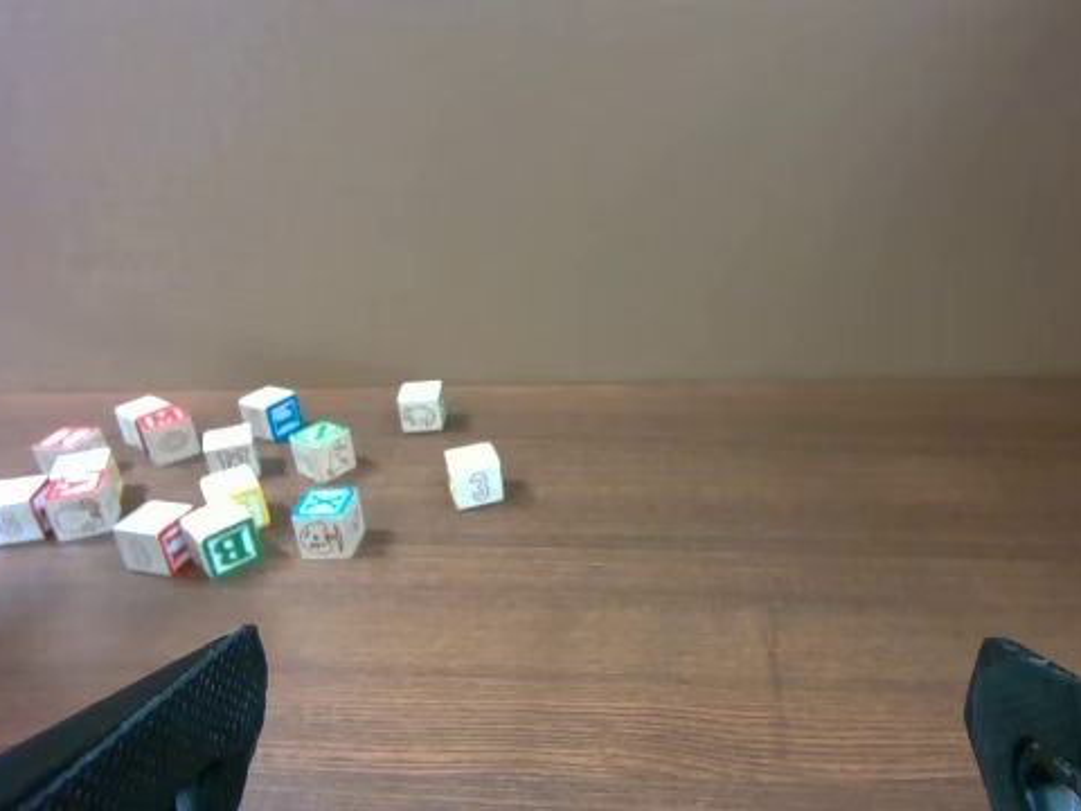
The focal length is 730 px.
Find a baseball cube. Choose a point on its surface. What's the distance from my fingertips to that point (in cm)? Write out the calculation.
Where the fingertips would meet: at (615, 671), depth ≈ 9.5 cm
Baseball cube: at (325, 514), depth ≈ 40.9 cm
Forward = object depth - fingertip depth = 40.9 - 9.5 = 31.4 cm
Right of the fingertips ≈ -16.3 cm
Down from the fingertips ≈ 2.8 cm
Straight-line distance = sqrt(forward^2 + right^2 + down^2) = sqrt(31.4^2 + (-16.3)^2 + 2.8^2) = 35.5 cm
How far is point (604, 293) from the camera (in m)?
0.611
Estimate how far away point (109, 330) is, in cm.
63.2
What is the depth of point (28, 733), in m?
0.312
